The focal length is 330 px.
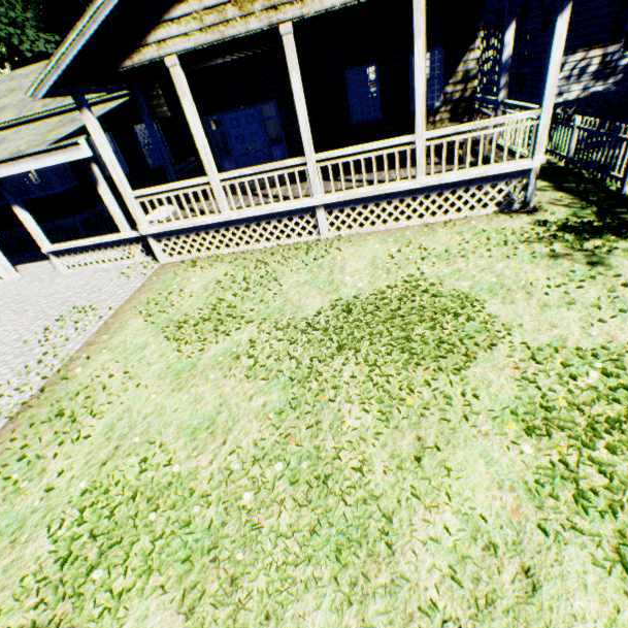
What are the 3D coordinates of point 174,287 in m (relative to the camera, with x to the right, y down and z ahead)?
(-3.51, -0.67, 8.25)

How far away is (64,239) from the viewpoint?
46.6ft

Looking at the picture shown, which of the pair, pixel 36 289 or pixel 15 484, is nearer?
pixel 15 484

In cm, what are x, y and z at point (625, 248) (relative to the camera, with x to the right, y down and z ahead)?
(557, -118, 598)

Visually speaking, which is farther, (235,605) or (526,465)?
(526,465)

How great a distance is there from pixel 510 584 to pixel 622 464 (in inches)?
64.7

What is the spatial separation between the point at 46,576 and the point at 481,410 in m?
4.95

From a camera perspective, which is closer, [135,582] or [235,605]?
[235,605]

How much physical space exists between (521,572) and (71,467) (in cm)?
517

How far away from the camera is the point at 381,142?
7505 mm

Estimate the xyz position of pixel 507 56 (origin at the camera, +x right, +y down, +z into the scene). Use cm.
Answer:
(485, -646, 831)

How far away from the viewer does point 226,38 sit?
260 inches

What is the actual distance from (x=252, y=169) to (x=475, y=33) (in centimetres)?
826

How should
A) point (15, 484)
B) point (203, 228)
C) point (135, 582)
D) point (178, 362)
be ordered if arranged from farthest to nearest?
point (203, 228) > point (178, 362) > point (15, 484) > point (135, 582)

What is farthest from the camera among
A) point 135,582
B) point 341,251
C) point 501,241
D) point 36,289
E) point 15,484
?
point 36,289

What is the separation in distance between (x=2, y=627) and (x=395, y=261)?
747cm

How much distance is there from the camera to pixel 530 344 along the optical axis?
15.0ft

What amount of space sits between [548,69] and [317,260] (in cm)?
587

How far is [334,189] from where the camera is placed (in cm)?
908

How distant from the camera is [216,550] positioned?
3244 mm

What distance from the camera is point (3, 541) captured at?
3.73m

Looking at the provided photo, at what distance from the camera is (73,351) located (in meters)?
6.80

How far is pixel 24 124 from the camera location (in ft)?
38.4
